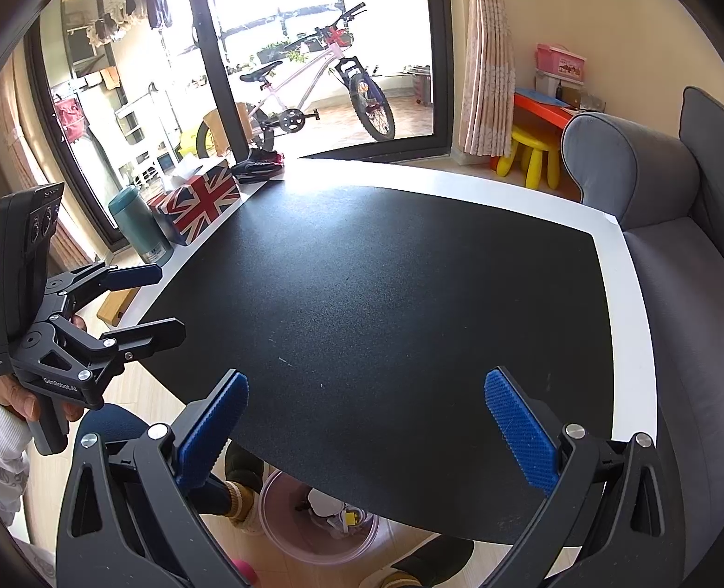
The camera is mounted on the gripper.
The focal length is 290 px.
Which is farther away in this picture, the green bottle at (138, 225) or the point at (444, 438)?
The green bottle at (138, 225)

For this image, determine the depth of the point at (265, 77).
47.1 inches

Tell me the distance from the camera to the Union Jack tissue box at (197, 199).
17.5 inches

